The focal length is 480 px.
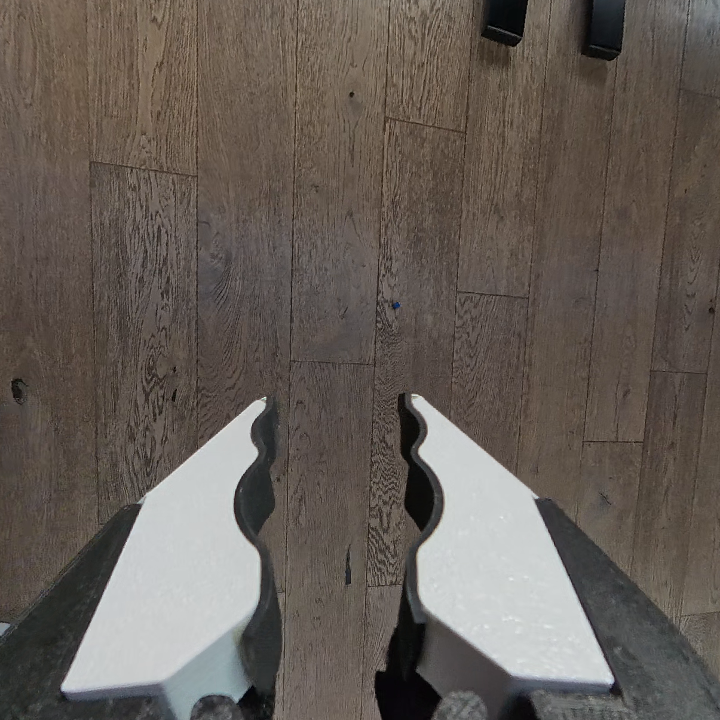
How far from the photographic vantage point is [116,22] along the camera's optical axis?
2.834 ft

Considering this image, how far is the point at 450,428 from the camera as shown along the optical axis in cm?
11.7

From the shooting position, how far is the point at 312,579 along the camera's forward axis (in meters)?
0.891

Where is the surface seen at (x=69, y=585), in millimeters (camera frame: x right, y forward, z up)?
(-46, 70, -36)

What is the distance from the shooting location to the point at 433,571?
0.074 meters

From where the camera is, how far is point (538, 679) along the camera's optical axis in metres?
0.057

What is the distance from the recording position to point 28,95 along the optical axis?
81.9 cm

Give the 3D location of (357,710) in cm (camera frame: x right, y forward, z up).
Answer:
(-0.4, 89.7, -74.3)

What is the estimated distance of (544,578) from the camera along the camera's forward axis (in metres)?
0.073

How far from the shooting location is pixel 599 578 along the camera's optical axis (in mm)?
73

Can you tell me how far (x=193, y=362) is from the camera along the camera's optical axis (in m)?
0.859
